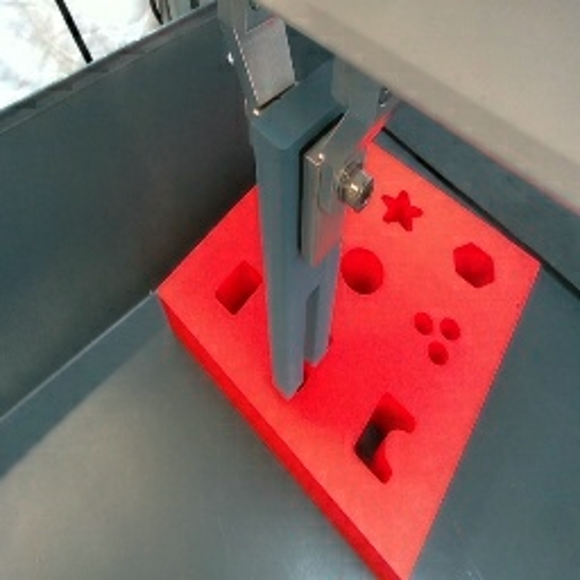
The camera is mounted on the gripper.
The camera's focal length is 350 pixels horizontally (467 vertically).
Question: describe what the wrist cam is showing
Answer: A grey gripper reaches down over a red block with several shaped holes, sitting on a dark grey surface next to a raised wall.

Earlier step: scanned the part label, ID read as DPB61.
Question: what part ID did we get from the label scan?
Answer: DPB61

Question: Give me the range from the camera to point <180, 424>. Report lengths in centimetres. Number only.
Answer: 28.6

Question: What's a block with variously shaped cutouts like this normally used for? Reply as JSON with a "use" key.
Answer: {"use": "matching and inserting shaped pieces into their holes"}

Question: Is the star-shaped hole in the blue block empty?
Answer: The block is red, and yes, it looks empty.

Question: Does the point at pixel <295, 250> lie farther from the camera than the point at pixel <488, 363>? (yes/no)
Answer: no

